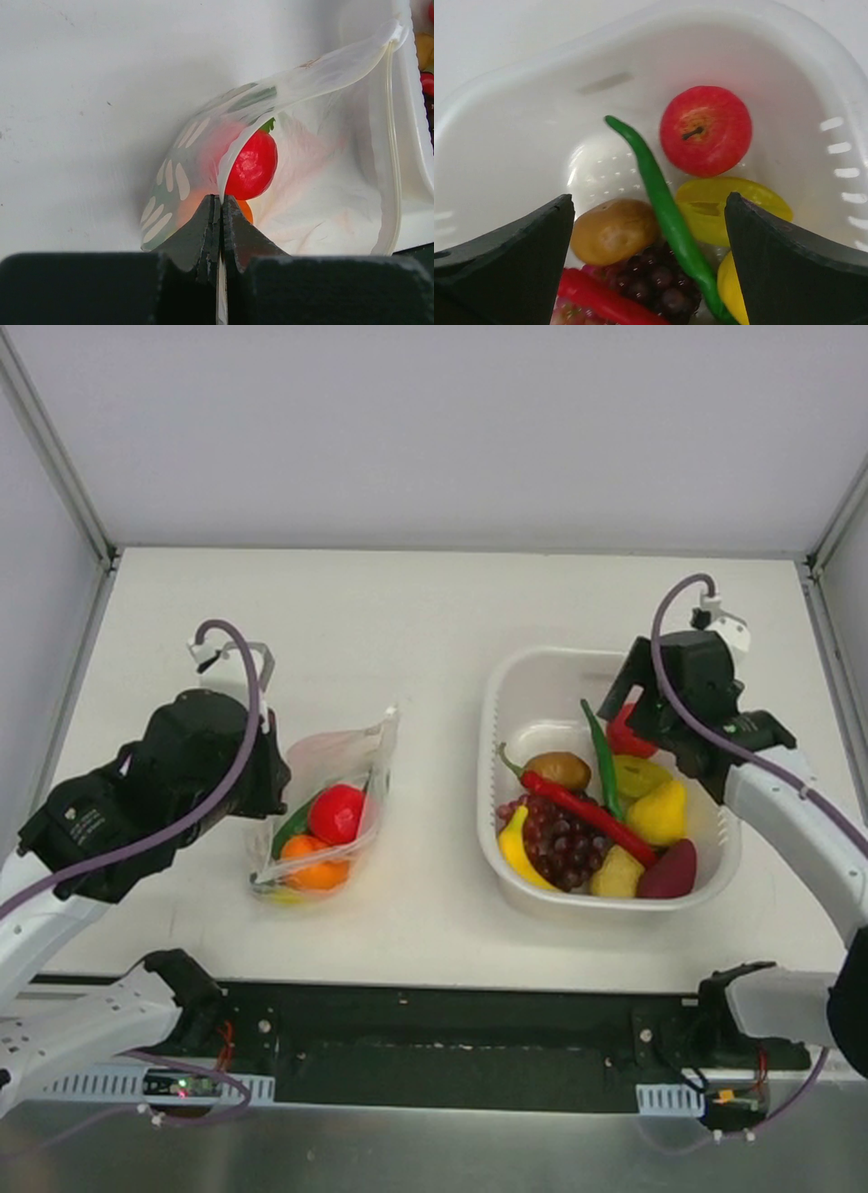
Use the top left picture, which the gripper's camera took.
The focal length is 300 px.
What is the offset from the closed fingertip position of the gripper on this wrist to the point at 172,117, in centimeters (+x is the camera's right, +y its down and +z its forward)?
(-6.0, -7.9, 24.1)

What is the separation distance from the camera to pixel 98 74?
1.255 ft

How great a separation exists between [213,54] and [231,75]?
0.123ft

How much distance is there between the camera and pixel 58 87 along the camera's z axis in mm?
376

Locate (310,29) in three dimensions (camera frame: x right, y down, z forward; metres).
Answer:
(0.135, -0.191, 0.418)

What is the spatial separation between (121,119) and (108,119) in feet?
0.06

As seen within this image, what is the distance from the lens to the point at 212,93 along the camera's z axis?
1.306ft

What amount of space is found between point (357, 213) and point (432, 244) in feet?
0.43

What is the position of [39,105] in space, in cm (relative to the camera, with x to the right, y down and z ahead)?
(-22.2, -7.1, 37.3)

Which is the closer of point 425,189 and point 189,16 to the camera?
point 425,189

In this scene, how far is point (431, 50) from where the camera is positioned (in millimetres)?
376

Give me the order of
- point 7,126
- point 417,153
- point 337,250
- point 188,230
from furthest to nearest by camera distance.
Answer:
point 337,250, point 7,126, point 417,153, point 188,230

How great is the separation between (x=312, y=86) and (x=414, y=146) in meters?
0.17

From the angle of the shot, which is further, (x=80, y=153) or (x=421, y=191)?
(x=80, y=153)

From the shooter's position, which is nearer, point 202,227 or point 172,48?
point 202,227

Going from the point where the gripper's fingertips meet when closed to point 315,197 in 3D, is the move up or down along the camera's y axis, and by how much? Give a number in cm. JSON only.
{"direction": "down", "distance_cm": 2.9}

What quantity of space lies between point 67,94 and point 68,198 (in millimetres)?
132

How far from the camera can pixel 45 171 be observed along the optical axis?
1.214 ft

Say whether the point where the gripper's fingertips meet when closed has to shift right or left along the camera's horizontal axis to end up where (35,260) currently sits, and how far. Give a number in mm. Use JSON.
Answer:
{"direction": "left", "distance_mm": 24}

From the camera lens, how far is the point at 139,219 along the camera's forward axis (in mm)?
379

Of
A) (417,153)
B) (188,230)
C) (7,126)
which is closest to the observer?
(188,230)

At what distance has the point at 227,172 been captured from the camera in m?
0.14

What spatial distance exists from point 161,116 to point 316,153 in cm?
21.9

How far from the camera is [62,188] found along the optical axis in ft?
1.22

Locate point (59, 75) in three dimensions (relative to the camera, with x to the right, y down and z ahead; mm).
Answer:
(-200, -110, 377)

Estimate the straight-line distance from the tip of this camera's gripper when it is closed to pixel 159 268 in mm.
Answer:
115

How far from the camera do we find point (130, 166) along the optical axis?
0.38m
